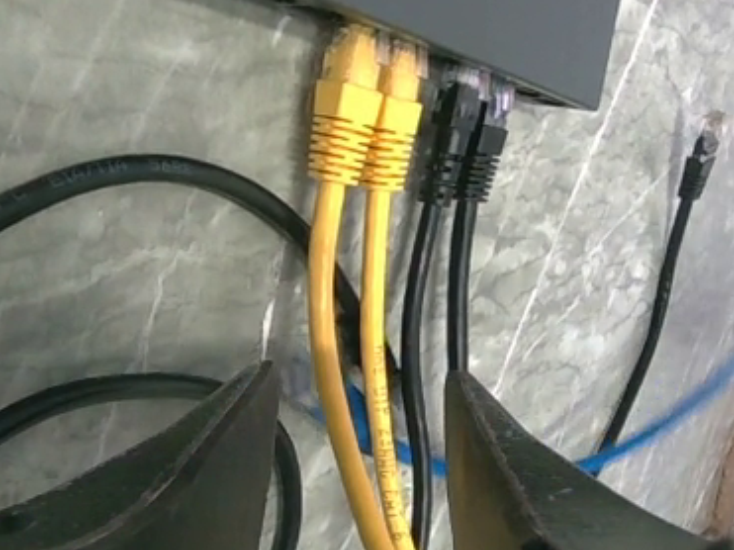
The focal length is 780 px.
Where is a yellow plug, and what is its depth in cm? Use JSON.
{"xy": [347, 99], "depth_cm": 16.8}
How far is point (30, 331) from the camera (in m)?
0.142
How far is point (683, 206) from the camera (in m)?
0.389
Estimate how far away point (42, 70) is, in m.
0.132
